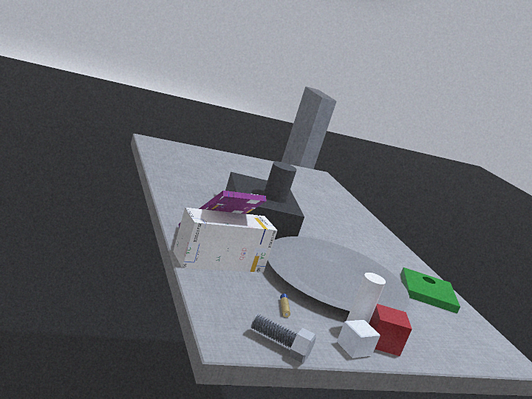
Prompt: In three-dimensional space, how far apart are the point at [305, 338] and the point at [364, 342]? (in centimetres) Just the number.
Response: 8.9

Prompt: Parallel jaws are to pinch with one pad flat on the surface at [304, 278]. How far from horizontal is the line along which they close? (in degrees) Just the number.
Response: 88

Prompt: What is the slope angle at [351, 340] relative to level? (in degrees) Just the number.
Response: 90

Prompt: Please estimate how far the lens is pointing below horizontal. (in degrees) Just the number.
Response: 19

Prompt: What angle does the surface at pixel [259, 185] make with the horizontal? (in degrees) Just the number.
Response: 0

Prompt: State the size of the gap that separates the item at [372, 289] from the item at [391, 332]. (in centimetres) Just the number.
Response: 0.3

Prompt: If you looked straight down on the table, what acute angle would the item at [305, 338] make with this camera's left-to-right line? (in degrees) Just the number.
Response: 24

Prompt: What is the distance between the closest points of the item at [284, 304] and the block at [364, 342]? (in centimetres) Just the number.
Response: 6.7

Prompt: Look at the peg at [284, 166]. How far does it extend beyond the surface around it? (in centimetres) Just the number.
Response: 6.0

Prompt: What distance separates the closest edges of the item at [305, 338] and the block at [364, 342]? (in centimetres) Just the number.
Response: 5.3

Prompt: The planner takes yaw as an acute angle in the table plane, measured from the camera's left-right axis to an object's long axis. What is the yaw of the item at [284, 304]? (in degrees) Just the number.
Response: 87

